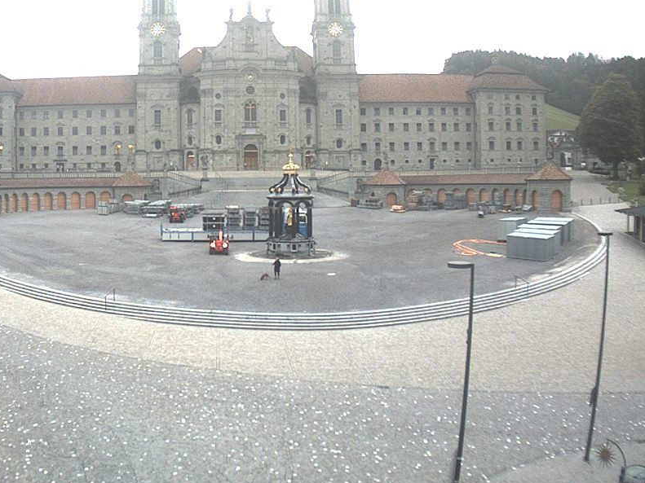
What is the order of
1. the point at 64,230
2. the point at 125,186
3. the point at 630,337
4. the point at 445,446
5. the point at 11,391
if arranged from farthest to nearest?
the point at 125,186 → the point at 64,230 → the point at 630,337 → the point at 11,391 → the point at 445,446

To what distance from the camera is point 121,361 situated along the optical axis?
77.5ft

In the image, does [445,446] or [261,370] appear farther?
[261,370]

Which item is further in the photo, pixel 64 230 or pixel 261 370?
pixel 64 230

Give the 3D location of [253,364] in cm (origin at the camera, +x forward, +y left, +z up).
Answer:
(2346, 241, -428)

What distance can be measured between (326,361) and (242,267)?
1616 centimetres

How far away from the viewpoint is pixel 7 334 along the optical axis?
26.6 meters

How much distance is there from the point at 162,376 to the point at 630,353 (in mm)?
16719

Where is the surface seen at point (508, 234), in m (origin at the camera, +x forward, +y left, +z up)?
(43.00, -11.65, 0.40)

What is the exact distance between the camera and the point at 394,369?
2333cm

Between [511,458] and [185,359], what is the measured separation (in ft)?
39.1

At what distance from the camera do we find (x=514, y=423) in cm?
1906

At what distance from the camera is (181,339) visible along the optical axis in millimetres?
26405

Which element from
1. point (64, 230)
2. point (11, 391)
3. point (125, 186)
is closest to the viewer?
point (11, 391)

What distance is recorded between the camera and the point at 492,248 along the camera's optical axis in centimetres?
4587

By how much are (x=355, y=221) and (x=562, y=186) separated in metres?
20.0

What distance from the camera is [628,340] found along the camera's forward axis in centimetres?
2643

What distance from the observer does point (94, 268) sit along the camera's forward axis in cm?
3813

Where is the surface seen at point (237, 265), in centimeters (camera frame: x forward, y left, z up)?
(3978, 497, -144)

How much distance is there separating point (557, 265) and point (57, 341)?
26.9 metres

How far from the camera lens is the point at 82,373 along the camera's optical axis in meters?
22.3

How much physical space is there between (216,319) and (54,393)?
917 cm

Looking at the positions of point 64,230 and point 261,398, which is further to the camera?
point 64,230
